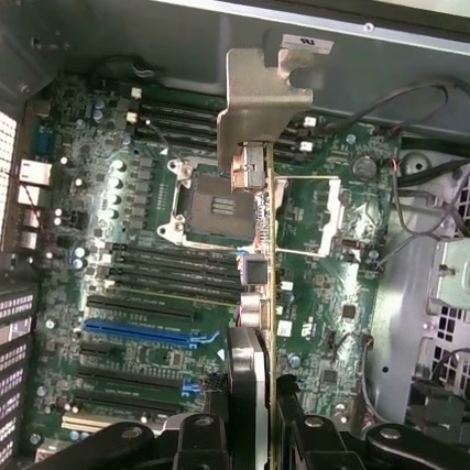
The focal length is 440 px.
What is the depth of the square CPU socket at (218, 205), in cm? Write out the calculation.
Physical span: about 4.8 cm
Endpoints: (214, 235), (222, 178)
Span in the image = sqrt((222 - 214)^2 + (235 - 178)^2) = 58 px
Distance = focal length * physical span / span in the image = 440 * 4.8 / 58 = 36.4 cm
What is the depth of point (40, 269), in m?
0.36
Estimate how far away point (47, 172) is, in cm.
33.2
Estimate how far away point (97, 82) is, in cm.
36.2
